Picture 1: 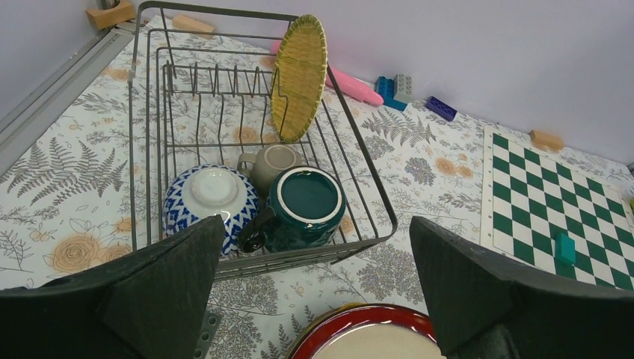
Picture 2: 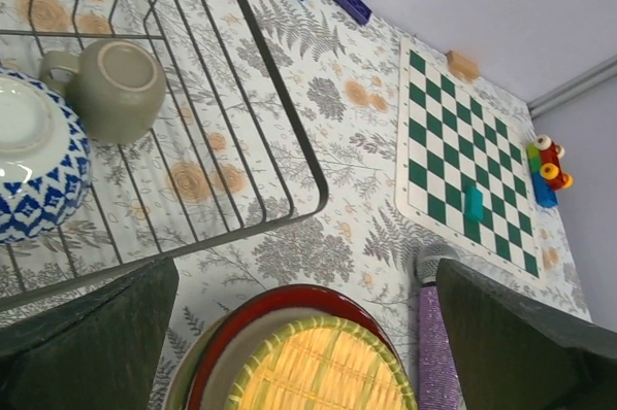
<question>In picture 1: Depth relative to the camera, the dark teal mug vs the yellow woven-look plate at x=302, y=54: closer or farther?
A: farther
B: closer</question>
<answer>B</answer>
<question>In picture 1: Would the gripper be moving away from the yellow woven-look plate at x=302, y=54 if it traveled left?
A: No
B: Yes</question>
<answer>A</answer>
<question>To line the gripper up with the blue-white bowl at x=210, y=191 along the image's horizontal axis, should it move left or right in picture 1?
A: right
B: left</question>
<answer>B</answer>
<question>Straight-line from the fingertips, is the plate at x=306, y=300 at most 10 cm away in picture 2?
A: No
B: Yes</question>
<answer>A</answer>
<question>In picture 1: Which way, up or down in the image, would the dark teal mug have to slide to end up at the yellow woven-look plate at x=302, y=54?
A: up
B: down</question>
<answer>A</answer>
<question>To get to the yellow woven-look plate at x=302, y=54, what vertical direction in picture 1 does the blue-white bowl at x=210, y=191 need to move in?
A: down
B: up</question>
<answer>B</answer>
